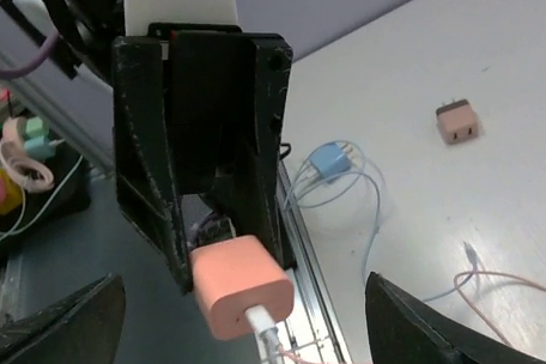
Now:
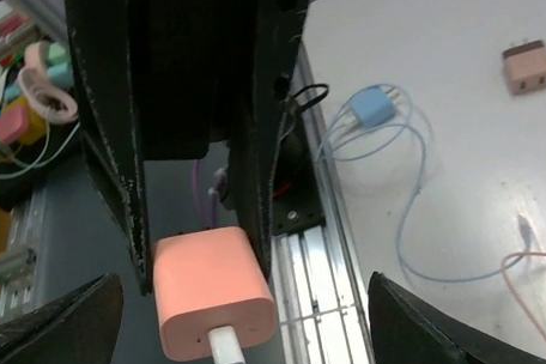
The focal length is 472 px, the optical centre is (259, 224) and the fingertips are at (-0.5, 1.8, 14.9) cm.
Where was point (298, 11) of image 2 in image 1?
[284, 70]
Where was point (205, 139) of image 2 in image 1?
[211, 175]
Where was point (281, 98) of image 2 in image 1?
[277, 134]
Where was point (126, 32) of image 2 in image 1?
[161, 93]
